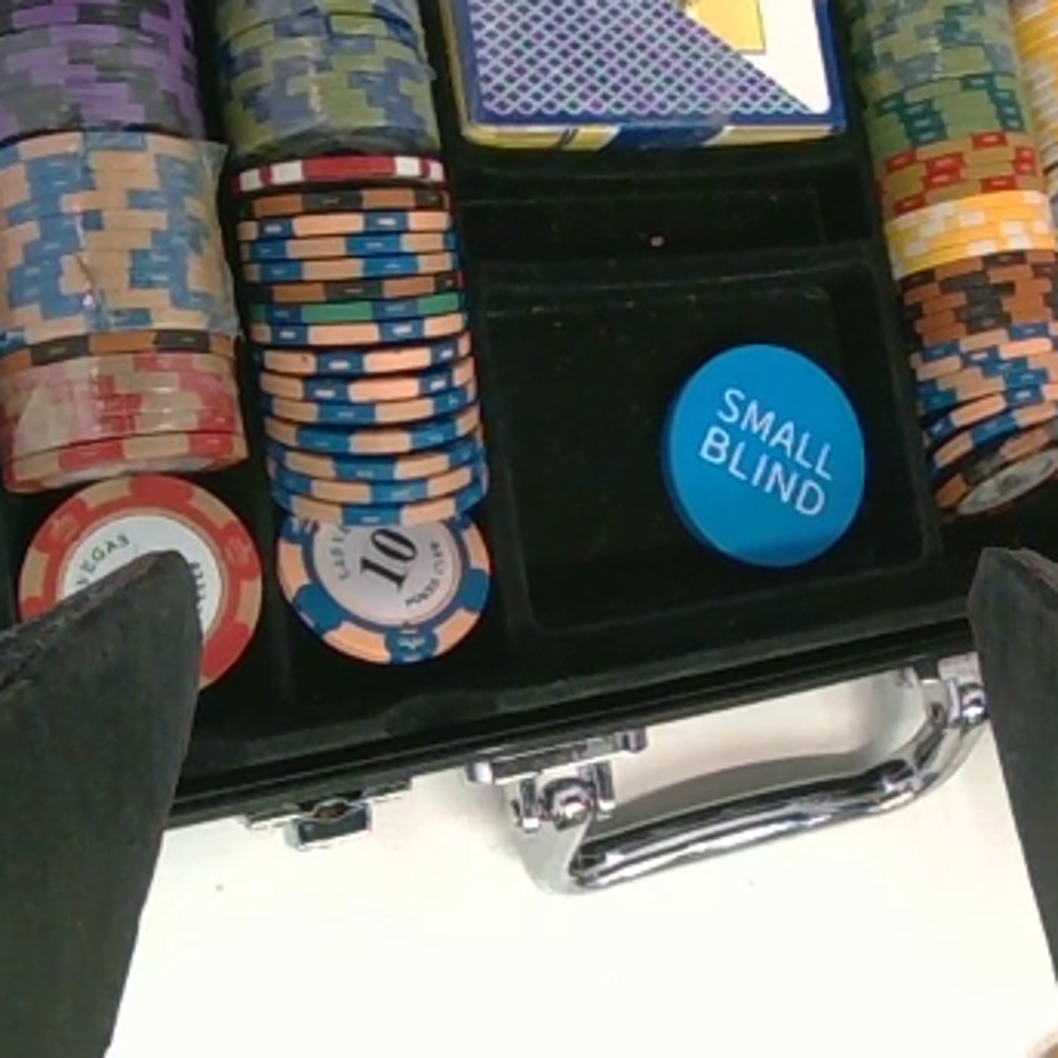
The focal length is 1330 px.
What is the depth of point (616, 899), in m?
0.277
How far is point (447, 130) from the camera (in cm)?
26.2
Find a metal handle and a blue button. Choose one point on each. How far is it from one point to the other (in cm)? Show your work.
Metal handle: at (598, 847), depth ≈ 26.9 cm
Blue button: at (761, 425), depth ≈ 29.2 cm
Difference in the image plane ≈ 9.3 cm
Depth difference = 29.2 − 26.9 = 2.3 cm
Straight-line distance = √(difference in the image plane² + depth difference²) = √(9.3² + 2.3²) = 9.6 cm
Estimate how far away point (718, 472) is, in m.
0.286
